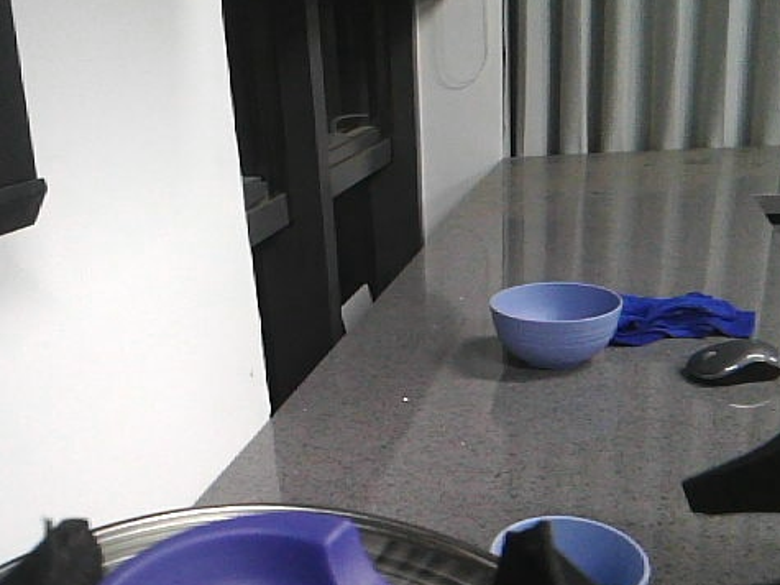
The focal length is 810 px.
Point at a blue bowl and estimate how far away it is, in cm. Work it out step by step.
Position in the image: (552, 324)
Opposite edges: (495, 326), (616, 326)
Size in the image = 616 - 495 = 121 px
Real size ≈ 12.8 cm
Depth = focal length * real size / size in the image = 810 * 12.8 / 121 = 85.7 cm
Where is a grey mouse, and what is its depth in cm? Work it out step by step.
Position in the image: (726, 362)
Opposite edges: (730, 341), (735, 383)
Size in the image = sqrt((735 - 730)^2 + (383 - 341)^2) = 42 px
Real size ≈ 4.6 cm
Depth = focal length * real size / size in the image = 810 * 4.6 / 42 = 88.7 cm
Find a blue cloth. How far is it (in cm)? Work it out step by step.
Position in the image: (693, 313)
Opposite edges: (682, 296), (683, 336)
Size in the image = sqrt((683 - 682)^2 + (336 - 296)^2) = 40 px
Real size ≈ 5.0 cm
Depth = focal length * real size / size in the image = 810 * 5.0 / 40 = 101.2 cm
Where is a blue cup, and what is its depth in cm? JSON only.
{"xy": [606, 554], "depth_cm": 46.2}
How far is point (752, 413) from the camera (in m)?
0.788
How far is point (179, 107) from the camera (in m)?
0.663
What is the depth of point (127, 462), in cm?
61.5
